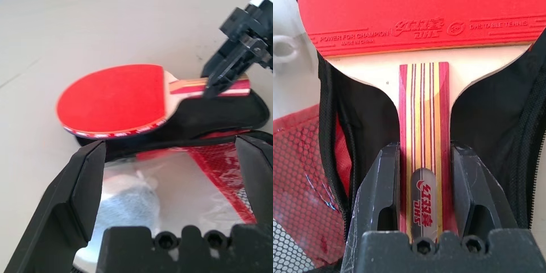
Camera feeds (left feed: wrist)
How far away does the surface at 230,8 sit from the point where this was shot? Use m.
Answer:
Looks like 0.544 m.
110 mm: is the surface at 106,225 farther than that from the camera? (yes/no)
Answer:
Yes
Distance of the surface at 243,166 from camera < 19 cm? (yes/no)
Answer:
Yes
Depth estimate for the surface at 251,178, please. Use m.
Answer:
It's 0.101 m away.
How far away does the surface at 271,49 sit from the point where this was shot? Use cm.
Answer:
I'd estimate 25.4 cm.
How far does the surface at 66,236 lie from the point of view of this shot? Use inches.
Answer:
Maybe 3.3 in.
